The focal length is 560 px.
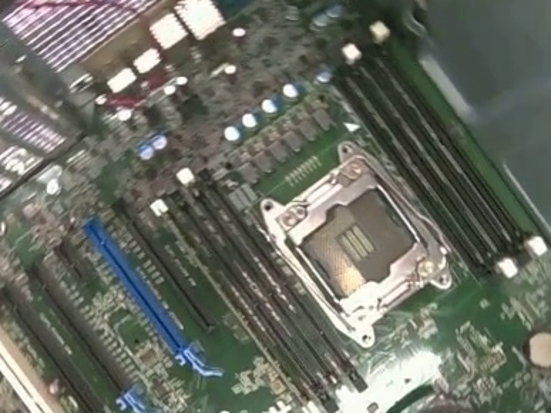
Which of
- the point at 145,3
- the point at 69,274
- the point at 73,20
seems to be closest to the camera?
the point at 73,20

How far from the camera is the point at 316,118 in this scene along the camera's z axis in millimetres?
325

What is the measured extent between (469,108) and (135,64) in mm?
187

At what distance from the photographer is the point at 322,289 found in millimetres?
319

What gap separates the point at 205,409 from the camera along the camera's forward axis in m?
0.31

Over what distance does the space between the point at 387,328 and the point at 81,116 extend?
21.3cm

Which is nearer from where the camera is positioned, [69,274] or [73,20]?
[73,20]

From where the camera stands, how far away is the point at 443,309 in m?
0.32

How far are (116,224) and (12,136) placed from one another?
0.08m

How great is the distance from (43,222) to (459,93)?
248 mm

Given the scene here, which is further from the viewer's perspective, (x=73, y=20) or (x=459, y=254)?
(x=459, y=254)

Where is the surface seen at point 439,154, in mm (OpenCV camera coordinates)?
(93, -29, 327)

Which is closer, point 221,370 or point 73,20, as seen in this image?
point 73,20

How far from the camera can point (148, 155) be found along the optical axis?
31.7 centimetres

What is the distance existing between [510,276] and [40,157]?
0.27 meters

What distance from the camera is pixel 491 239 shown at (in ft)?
1.06

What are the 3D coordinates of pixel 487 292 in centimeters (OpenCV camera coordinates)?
(12.3, 5.0, 32.3)

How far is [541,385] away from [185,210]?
0.754ft

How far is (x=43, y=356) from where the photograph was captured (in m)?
0.31

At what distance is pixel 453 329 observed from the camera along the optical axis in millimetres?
320

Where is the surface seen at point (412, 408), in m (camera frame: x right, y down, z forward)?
(0.079, 0.116, 0.315)

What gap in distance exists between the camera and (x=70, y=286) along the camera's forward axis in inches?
12.45

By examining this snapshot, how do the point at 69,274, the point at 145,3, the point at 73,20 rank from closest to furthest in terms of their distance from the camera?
the point at 73,20 → the point at 145,3 → the point at 69,274
